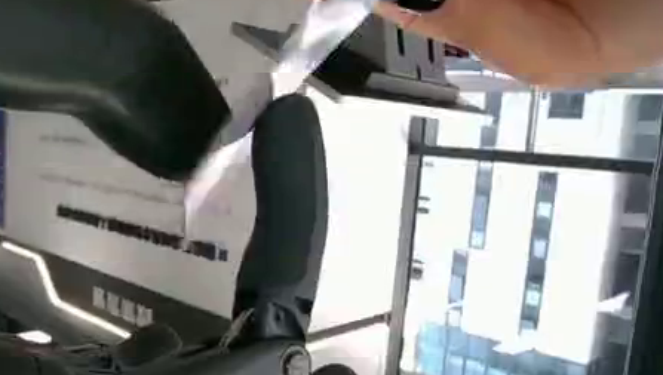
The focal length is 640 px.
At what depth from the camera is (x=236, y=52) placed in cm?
349.2

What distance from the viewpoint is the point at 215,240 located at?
11.840ft

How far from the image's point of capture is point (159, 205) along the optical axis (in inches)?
154.20

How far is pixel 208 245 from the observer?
143.35 inches

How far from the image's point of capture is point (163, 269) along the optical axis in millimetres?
3885

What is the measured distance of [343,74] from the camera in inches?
44.61
